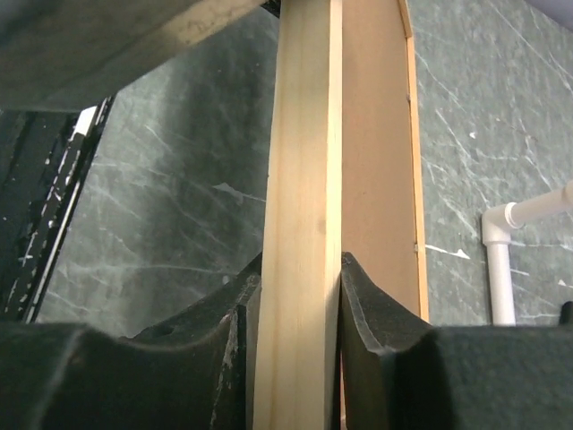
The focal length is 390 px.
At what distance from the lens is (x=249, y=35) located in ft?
1.420

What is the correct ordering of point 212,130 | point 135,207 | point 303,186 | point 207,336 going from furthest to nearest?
point 212,130, point 135,207, point 303,186, point 207,336

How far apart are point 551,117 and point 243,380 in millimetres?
715

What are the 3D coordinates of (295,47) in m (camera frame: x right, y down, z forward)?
(0.004, -0.062, 0.143)

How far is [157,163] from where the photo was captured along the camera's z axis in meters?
0.365

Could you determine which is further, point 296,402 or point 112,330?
point 112,330

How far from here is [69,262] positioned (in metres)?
0.324

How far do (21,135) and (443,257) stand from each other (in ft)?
1.444

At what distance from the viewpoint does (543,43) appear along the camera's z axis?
2.127ft

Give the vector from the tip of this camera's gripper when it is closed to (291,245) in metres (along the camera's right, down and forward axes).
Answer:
(-0.006, -0.009, -0.033)

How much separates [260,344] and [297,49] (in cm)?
10.3

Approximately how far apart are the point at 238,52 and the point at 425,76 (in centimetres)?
26.3

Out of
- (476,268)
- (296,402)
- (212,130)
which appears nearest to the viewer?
(296,402)

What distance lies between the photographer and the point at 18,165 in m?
0.325

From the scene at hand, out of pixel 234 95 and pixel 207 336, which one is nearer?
pixel 207 336

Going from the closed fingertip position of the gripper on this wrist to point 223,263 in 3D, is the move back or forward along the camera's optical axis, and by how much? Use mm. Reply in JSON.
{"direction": "forward", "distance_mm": 216}

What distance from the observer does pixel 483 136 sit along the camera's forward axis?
53.6cm

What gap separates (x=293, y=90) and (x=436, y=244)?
0.378m

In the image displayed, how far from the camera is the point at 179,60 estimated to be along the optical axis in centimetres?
39.6

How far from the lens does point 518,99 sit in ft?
1.920

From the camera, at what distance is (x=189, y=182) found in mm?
372

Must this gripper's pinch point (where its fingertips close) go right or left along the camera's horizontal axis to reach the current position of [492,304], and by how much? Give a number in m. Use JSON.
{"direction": "right", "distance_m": 0.248}

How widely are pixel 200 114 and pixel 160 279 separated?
0.164 m

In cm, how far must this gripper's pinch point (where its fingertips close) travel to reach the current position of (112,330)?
23.9

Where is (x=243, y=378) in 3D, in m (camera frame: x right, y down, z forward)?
(-0.010, 0.039, 0.093)

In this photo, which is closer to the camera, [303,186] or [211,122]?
[303,186]

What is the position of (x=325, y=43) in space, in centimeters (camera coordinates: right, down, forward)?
(1.4, -6.1, 13.7)
